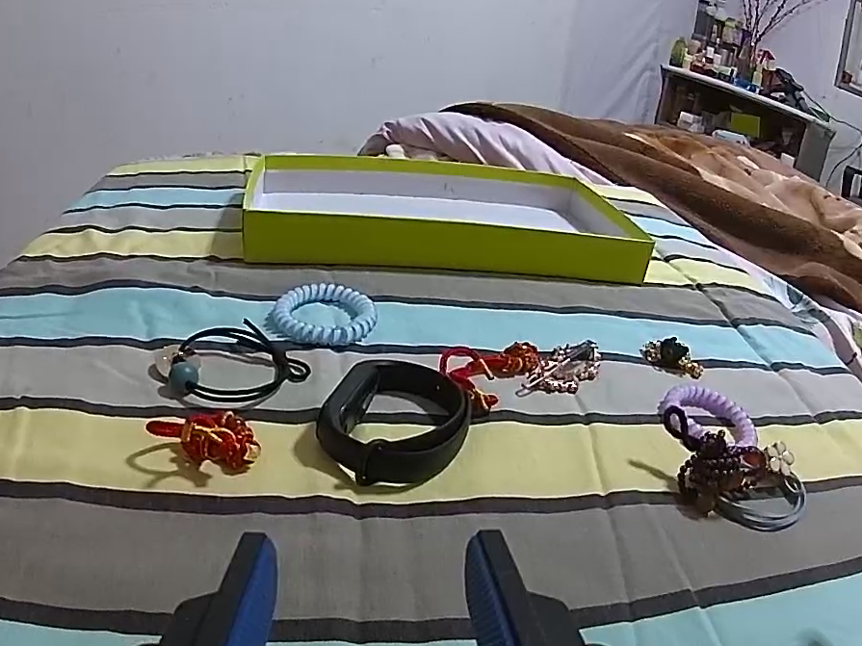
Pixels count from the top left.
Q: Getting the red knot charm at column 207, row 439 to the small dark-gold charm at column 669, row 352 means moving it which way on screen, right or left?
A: right
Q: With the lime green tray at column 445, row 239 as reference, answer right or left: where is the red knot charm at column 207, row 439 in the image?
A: left
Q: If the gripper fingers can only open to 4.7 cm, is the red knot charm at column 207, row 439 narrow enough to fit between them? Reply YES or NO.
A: YES
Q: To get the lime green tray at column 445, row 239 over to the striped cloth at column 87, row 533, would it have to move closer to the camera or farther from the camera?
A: closer
